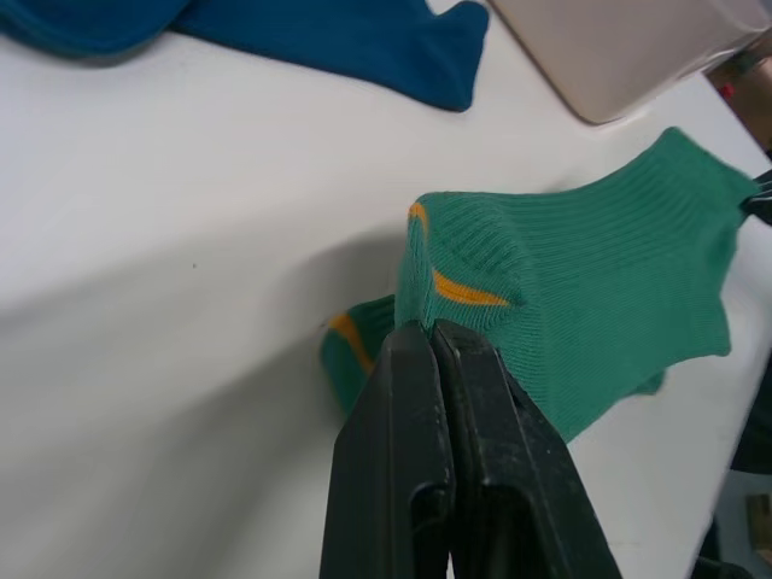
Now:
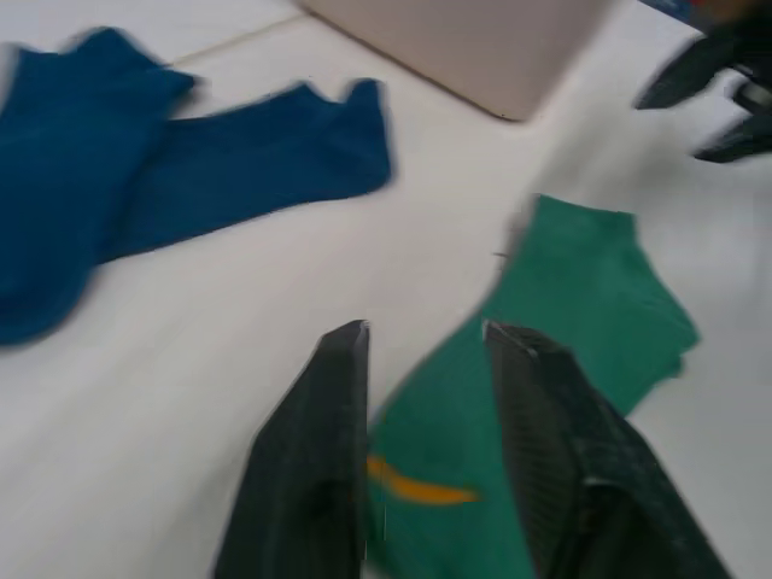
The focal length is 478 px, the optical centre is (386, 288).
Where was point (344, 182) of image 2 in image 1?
[421, 86]
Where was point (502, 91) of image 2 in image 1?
[587, 85]
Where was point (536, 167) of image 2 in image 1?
[589, 167]
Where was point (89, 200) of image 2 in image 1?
out of view
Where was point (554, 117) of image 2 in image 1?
[617, 136]
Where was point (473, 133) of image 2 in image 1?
[545, 110]
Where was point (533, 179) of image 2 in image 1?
[584, 175]
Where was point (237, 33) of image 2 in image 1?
out of view
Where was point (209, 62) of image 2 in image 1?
out of view
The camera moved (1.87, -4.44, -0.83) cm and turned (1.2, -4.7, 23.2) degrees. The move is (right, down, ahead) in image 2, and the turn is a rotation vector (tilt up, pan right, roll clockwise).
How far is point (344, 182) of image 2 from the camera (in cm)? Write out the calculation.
Same point in image 1: (421, 86)
Lens distortion: small
Corrected for the turn = (421, 86) rotated by (-1.2, 4.7, -23.2) degrees = (379, 92)
Shift in y = 92 − 182 = -90 px
Pixels from centre = 92 − 288 = -196 px
Depth = (focal length × move down − pixels from centre × move ahead) / shift = (478 × (-4.44) − (-196) × (-0.83)) / (-90) = (-2122.32 − 162.68) / (-90) = -2285 / (-90) = 25.4 cm
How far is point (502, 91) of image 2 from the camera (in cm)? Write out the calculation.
Same point in image 1: (587, 85)
Lens distortion: small
Corrected for the turn = (587, 85) rotated by (-1.2, 4.7, -23.2) degrees = (533, 19)
Shift in y = 19 − 91 = -72 px
Pixels from centre = 19 − 288 = -269 px
Depth = (focal length × move down − pixels from centre × move ahead) / shift = (478 × (-4.44) − (-269) × (-0.83)) / (-72) = (-2122.32 − 223.27) / (-72) = -2345.59 / (-72) = 32.6 cm
